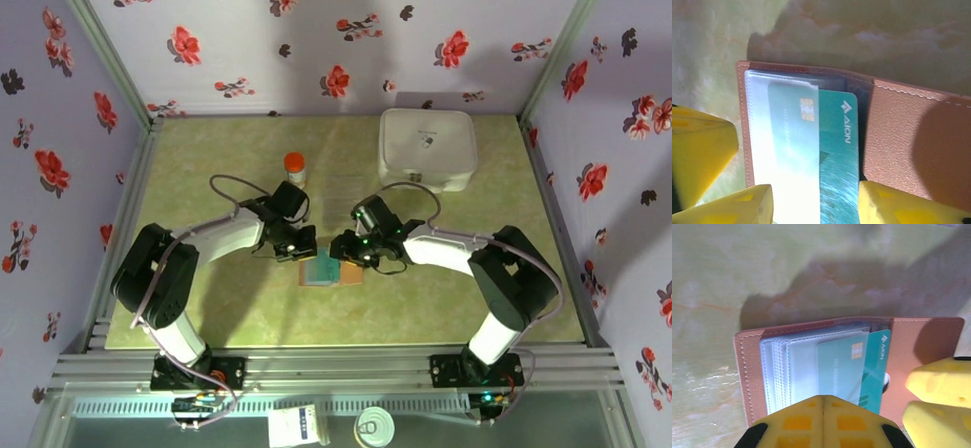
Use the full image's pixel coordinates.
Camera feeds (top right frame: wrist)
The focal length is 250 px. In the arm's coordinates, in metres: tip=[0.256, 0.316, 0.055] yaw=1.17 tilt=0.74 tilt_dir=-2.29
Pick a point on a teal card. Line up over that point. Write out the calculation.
Teal card: pixel (838, 166)
Spot straight below the gripper: (852, 168)
Offset right in the picture ~ -0.008 m
Offset up in the picture ~ -0.001 m
Picture right, in the arm's axes = (cos(yaw), sin(yaw)) = (cos(1.17), sin(1.17)) = (0.390, 0.921)
Picture up, in the arm's axes = (-sin(yaw), cos(yaw)) = (-0.921, 0.390)
Move = offset right * picture right + offset up * picture up = -0.008 * (0.390, 0.921) + (-0.001) * (-0.921, 0.390) = (-0.002, -0.008) m
Target = tip + move = (0.256, 0.316) + (-0.002, -0.008) = (0.254, 0.308) m
Distance to move = sqrt((-0.002)**2 + (-0.008)**2) = 0.008 m
Lined up already (within 0.02 m)? 0.008 < 0.02, so yes
